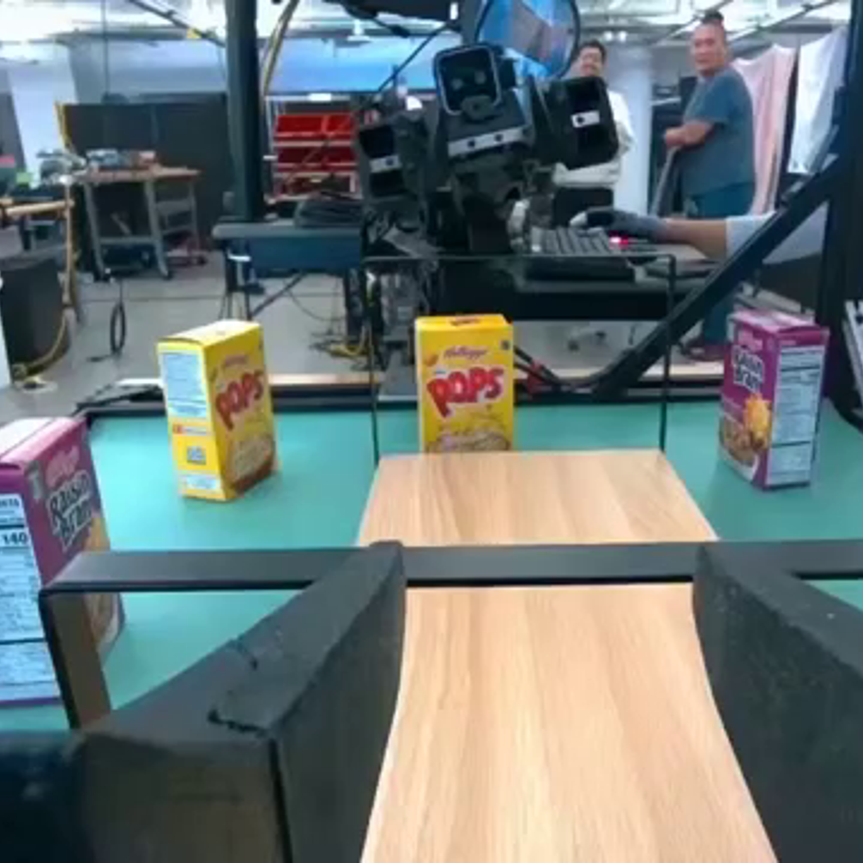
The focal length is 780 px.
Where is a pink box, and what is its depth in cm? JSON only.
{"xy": [775, 360], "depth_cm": 54.6}
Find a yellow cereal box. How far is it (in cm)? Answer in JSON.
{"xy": [212, 355], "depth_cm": 55.9}
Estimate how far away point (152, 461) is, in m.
0.670
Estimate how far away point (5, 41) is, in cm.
402.3
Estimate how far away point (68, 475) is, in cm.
36.9
